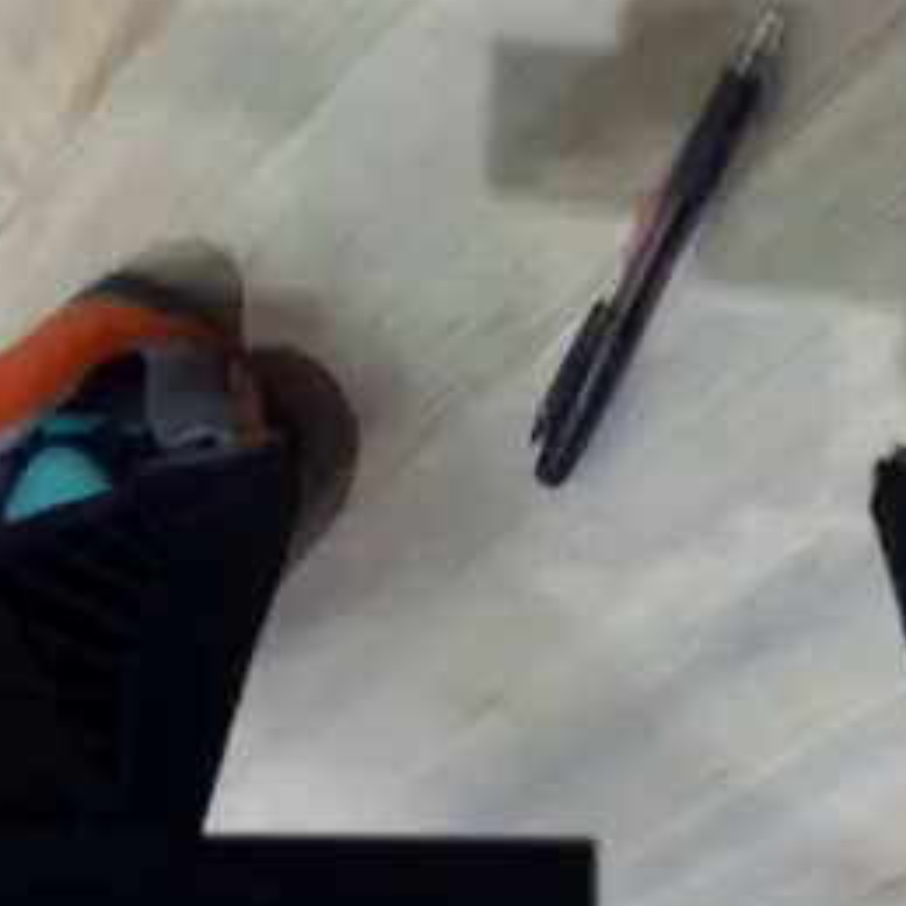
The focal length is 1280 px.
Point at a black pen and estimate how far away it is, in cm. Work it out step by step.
Position in the image: (659, 246)
Endpoints: (536, 476), (775, 13)
Apparent size = √((775 - 536)² + (476 - 13)²) = 521 px
True size ≈ 14.1 cm
Distance from the camera = focal length · true size / apparent size = 1280 · 14.1 / 521 = 34.6 cm
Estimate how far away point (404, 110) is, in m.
0.343
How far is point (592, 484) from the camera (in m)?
0.374
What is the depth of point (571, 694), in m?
0.404
